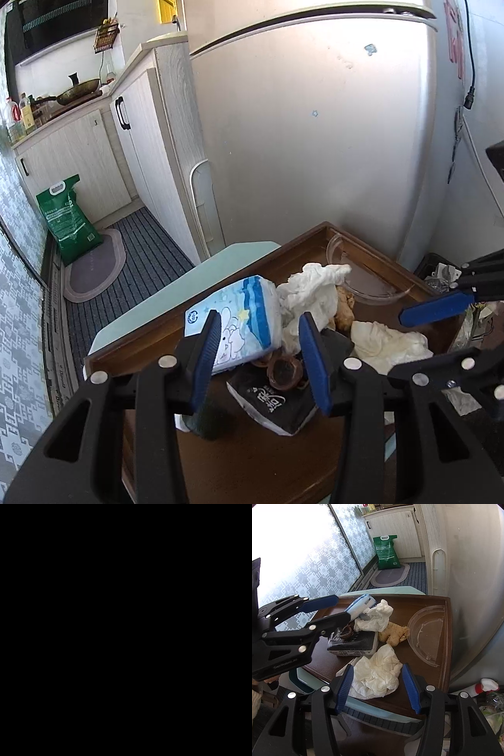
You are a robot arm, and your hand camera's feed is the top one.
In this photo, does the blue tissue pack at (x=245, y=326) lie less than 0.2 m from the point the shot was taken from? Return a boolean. True
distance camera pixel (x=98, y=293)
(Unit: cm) About 83.4 cm.
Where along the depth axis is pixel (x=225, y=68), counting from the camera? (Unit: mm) About 272 mm.
